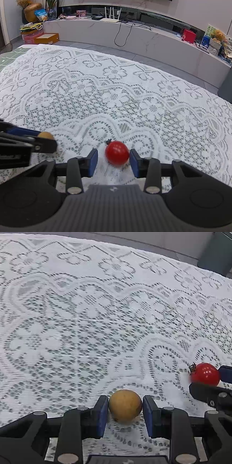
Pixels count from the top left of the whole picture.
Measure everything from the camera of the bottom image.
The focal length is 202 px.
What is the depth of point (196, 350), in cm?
25.1
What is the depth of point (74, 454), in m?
0.064
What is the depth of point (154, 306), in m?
0.272
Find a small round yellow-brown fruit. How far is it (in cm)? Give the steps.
Location: (125, 405)
Edge pixels: (125, 389), (125, 423)
Span in pixels = 423 − 389 = 34 px
Physical span ≈ 2.7 cm
Distance from the camera = focal length × physical span / span in pixels = 202 × 2.7 / 34 = 16.0 cm
